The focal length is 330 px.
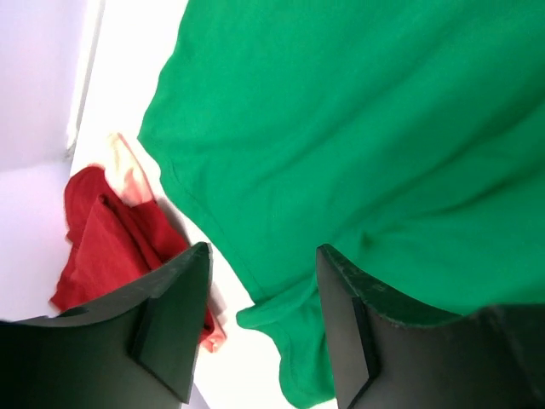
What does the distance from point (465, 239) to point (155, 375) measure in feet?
0.531

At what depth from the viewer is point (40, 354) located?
0.047 m

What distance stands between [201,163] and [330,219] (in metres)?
0.133

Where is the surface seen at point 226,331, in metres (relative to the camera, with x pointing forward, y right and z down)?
(0.371, -0.054, 0.136)

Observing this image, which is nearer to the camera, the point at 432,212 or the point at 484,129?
the point at 484,129

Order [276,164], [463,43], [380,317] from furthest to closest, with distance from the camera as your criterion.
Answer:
[276,164]
[463,43]
[380,317]

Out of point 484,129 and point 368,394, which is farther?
point 484,129

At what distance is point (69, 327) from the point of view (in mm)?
48

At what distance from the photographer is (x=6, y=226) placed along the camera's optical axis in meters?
0.472

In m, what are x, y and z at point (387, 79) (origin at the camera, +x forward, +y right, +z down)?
(0.172, 0.059, -0.067)

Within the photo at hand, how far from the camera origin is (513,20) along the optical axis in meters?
0.133

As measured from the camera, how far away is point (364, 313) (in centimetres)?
7.1

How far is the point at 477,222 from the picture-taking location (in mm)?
168

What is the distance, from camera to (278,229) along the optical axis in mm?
262

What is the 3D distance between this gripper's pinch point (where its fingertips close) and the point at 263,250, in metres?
0.133

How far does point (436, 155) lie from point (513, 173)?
0.034 m

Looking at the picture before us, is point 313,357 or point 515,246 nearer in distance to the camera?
point 515,246

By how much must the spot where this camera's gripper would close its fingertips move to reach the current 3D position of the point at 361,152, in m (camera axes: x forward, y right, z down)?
(0.046, 0.057, -0.049)

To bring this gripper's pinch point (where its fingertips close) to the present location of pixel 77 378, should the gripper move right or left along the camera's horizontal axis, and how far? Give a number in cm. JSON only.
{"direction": "left", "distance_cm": 2.7}

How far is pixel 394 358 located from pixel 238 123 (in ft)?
0.738

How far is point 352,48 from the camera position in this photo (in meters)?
0.179

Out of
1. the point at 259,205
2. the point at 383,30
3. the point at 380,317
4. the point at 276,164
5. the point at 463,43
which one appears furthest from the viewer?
the point at 259,205

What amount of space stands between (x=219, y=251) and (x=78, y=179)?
0.702 feet

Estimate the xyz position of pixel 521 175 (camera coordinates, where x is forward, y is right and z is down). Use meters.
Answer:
(0.150, 0.112, -0.015)

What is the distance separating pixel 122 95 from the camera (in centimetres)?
35.3

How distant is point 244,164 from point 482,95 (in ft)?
0.542

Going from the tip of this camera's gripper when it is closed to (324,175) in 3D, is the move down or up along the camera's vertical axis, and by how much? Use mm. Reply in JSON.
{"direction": "up", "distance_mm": 38}
